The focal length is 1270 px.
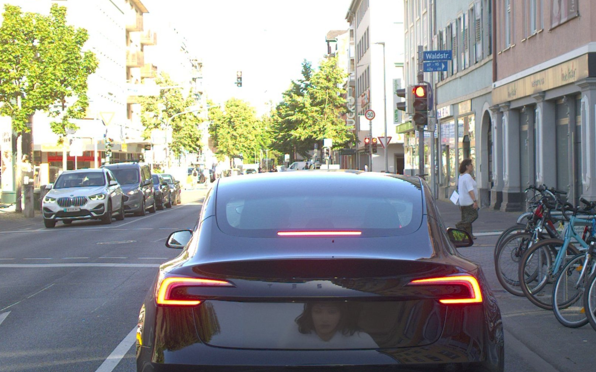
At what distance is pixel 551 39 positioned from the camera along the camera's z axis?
32503 millimetres

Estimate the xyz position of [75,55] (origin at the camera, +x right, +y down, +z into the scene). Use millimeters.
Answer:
(-9116, -5308, 52024)

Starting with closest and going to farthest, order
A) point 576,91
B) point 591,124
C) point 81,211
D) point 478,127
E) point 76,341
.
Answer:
point 76,341
point 591,124
point 576,91
point 81,211
point 478,127

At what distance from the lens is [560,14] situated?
103 ft

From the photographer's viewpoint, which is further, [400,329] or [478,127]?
[478,127]

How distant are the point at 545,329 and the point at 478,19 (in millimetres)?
34960

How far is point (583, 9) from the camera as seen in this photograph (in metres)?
28.8

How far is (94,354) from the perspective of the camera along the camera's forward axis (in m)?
10.0

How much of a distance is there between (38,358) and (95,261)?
9948 millimetres

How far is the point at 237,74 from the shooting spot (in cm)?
6454

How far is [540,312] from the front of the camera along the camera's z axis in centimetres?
1242

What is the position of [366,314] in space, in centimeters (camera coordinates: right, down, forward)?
(31, 58, 573)

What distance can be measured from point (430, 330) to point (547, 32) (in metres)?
28.9

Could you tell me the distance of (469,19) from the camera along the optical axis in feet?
157

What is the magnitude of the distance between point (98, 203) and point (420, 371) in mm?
29504

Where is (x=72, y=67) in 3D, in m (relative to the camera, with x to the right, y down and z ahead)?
(-8.01, -4.19, 45.01)

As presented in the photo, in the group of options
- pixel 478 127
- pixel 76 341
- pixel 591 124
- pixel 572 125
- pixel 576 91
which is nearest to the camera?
pixel 76 341

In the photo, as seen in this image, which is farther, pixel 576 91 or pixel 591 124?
pixel 576 91

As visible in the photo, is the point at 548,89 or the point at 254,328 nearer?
the point at 254,328

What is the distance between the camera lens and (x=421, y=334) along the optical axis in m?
5.67

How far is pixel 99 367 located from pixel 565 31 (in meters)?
23.4

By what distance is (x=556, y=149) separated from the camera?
3218cm

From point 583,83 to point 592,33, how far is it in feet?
4.56
